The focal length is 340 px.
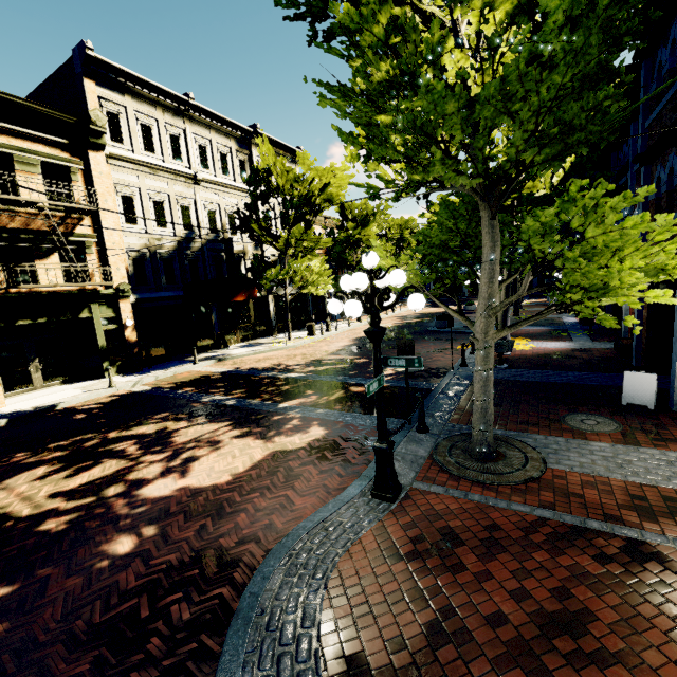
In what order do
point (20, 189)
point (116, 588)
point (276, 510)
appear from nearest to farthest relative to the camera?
point (116, 588), point (276, 510), point (20, 189)

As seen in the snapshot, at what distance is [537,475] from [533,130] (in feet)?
16.6

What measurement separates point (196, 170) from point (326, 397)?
16832mm

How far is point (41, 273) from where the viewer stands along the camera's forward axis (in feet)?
43.9

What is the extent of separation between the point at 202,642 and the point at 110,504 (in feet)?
11.9

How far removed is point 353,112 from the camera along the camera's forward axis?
5.68 meters

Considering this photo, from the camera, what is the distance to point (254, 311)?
24141 millimetres

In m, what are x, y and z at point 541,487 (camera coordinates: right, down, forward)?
(3.10, 2.27, 5.18)

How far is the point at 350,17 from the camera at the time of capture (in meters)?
3.94

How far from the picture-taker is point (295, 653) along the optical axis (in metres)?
3.19

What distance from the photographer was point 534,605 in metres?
3.35

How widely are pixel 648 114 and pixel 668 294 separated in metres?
9.64

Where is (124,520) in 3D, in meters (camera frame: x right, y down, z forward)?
(-3.44, 2.93, 5.44)

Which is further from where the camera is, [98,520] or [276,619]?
[98,520]

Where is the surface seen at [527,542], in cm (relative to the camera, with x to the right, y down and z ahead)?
(231, 249, 414)

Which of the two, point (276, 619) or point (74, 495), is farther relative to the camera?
point (74, 495)

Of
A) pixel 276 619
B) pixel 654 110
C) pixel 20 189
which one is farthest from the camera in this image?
pixel 20 189

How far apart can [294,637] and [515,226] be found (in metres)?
6.93

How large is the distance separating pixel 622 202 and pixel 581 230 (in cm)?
45

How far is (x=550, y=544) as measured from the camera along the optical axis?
13.4 ft

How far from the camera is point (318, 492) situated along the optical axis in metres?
5.72

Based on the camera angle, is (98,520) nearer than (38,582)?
No

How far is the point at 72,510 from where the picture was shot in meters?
5.84
